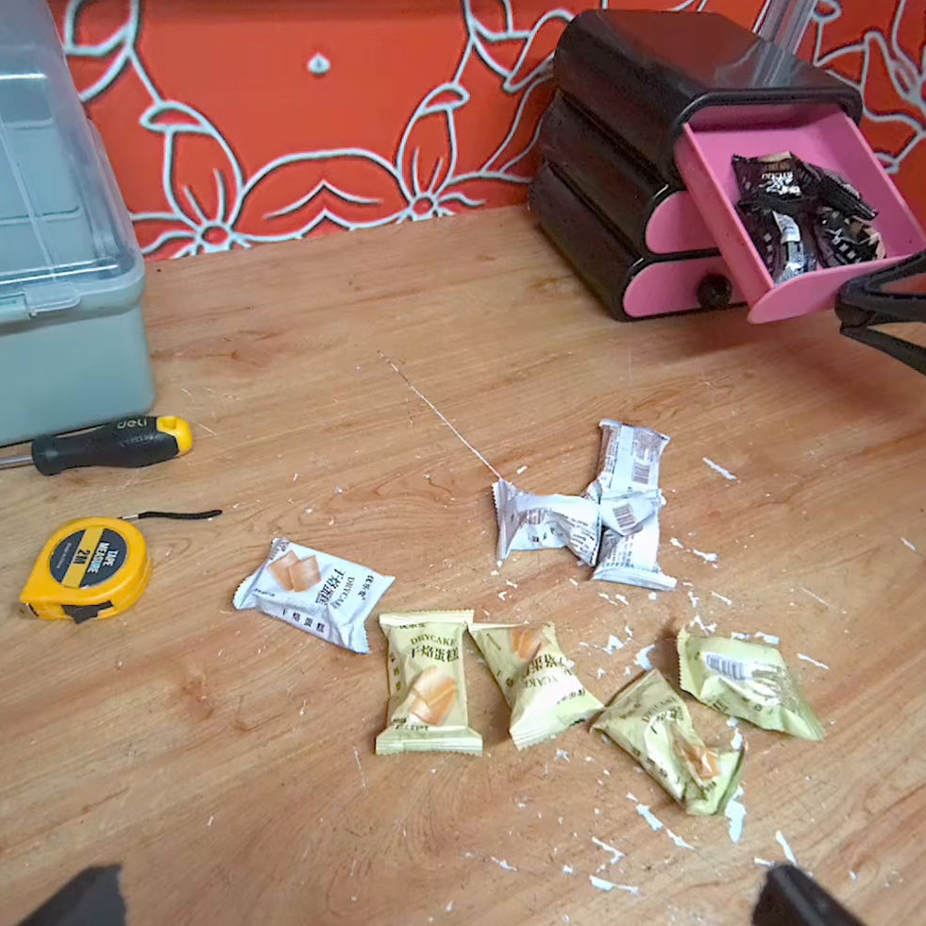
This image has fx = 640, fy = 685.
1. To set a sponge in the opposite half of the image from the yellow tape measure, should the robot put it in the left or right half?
right
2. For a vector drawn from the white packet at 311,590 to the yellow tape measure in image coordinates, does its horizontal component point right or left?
left
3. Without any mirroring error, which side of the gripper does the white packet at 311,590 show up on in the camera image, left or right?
left
